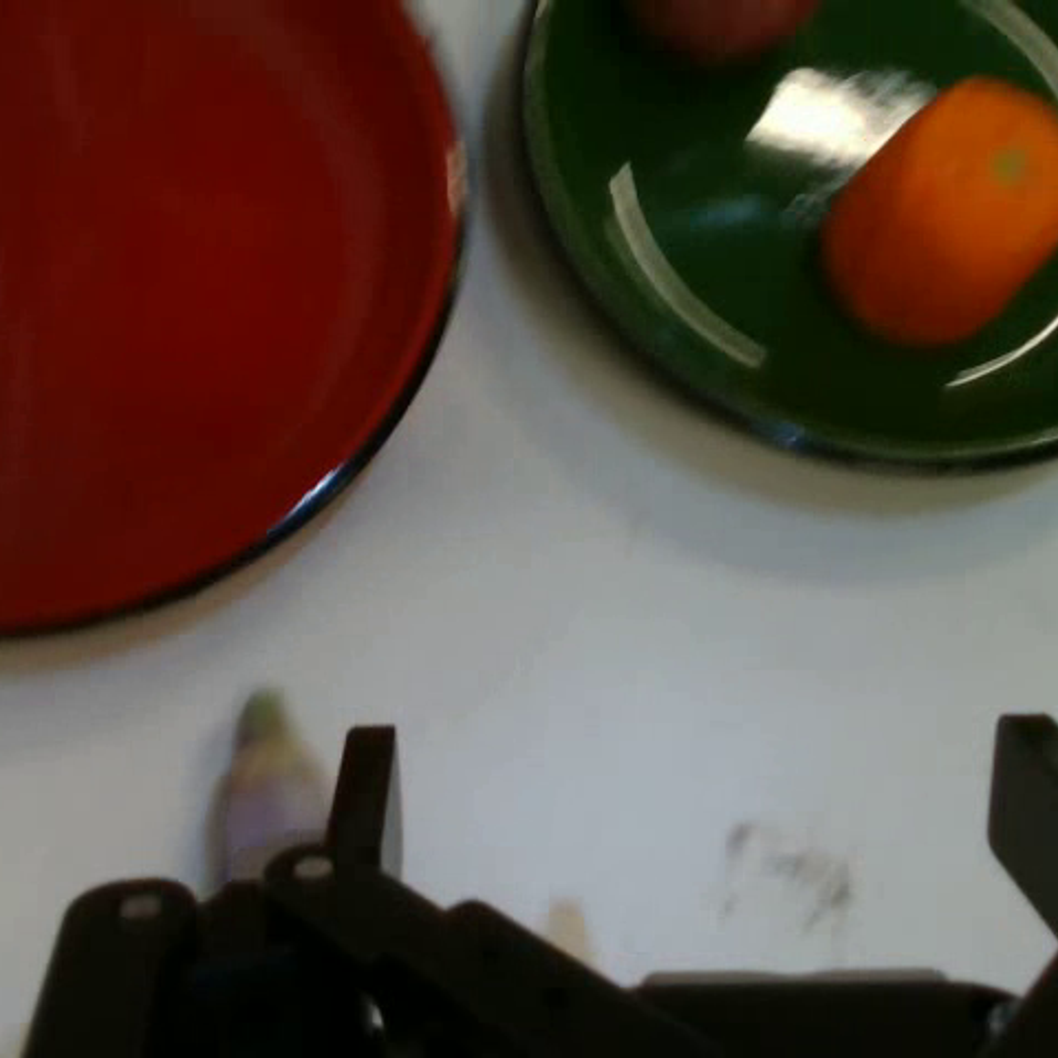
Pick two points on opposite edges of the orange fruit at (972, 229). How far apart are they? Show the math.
Physical span ≈ 5.6 cm
Edge pixels: (883, 148), (1027, 280)
Span in the image = sqrt((1027 - 883)^2 + (280 - 148)^2) = 195 px
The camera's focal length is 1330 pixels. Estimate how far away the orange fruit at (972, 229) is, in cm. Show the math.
Distance from the camera = focal length * physical span / span in the image = 1330 * 5.6 / 195 = 38.2 cm
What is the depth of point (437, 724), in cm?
36.2
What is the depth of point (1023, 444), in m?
0.369
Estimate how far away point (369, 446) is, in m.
0.353
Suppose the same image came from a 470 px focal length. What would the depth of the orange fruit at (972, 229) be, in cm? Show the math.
Distance from the camera = focal length * physical span / span in the image = 470 * 5.6 / 195 = 13.5 cm
